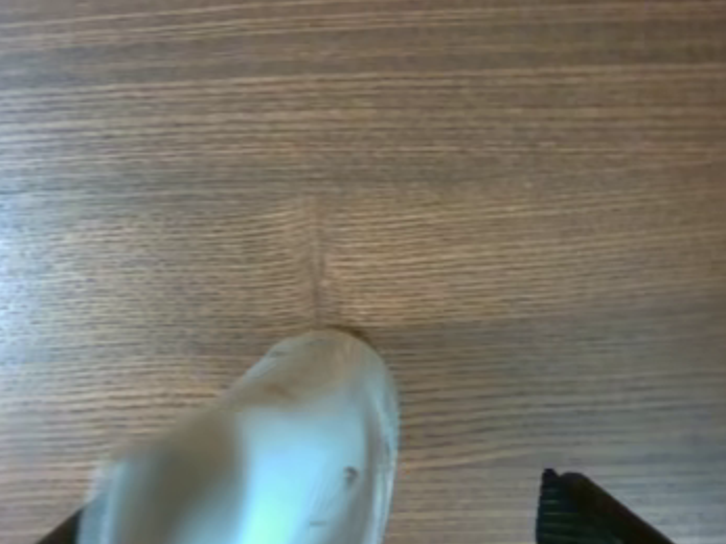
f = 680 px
(1) The spot at (586, 490) is less than 6 centimeters from camera, true? True or false?
Solution: false
(2) Given the spot at (695, 363) and the spot at (78, 526), return the one farther from the camera.
Solution: spot at (695, 363)
(3) Give me the depth of the spot at (668, 306). Report lengths in centimeters. No need to be exact.
Solution: 24
(4) Depth reading at the spot at (371, 360) in centimeters? No need to be exact.
Solution: 24
(5) How long would a straight line from the spot at (695, 363) to the spot at (78, 526) be in centimeters? No need to be exact.
Solution: 23
(6) If I'm looking through this camera, how far away is the spot at (427, 350) in centimeters? No need to be exact.
Solution: 25
(7) Depth to the spot at (49, 239), please. Report lengths in centimeters. No need to be exact.
Solution: 25
(8) need distance the spot at (427, 350) to the spot at (49, 239)
Report lengths in centimeters. No need to be exact.
Solution: 14
